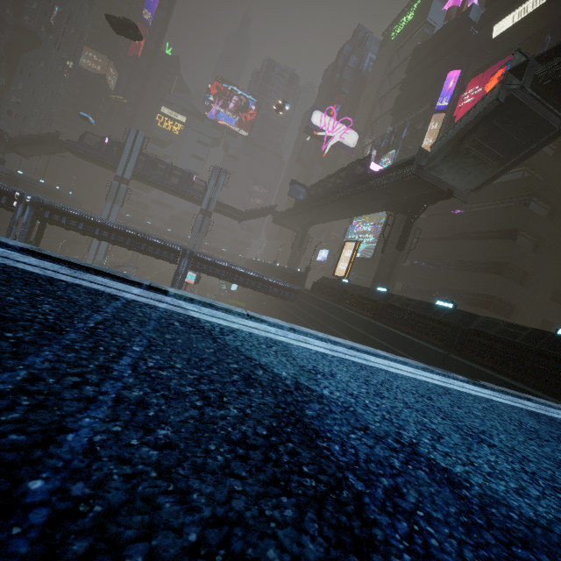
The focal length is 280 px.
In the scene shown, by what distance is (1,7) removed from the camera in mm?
54188

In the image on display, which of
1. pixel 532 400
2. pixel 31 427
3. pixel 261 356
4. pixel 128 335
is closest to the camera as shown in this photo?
pixel 31 427

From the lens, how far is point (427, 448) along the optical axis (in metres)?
1.60

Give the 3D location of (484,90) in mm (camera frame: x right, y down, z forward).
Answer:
(20423, -19018, 28109)

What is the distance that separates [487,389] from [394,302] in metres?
13.6

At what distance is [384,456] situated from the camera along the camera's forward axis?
1.34m

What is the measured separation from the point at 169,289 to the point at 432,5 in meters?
84.0

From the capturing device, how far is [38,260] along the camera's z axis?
2703 mm

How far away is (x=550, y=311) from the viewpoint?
25125 mm

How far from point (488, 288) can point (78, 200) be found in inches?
3003

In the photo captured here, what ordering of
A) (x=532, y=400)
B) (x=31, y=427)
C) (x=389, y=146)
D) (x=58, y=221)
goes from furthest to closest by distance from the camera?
(x=389, y=146), (x=58, y=221), (x=532, y=400), (x=31, y=427)

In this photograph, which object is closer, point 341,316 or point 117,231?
point 341,316

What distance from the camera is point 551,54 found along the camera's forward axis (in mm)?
13359

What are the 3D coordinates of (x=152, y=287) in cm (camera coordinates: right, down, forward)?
(-152, 8, 334)

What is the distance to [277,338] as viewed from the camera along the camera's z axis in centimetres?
298

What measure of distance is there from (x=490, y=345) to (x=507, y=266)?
641 inches

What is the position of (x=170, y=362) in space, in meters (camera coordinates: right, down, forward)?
(-0.60, 0.45, 1.54)

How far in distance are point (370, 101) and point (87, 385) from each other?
86.1 metres

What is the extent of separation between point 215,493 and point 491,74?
40.3m

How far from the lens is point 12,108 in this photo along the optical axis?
5875 centimetres

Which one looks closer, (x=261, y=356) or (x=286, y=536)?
(x=286, y=536)

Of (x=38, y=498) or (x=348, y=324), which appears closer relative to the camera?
(x=38, y=498)

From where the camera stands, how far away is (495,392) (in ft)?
16.1
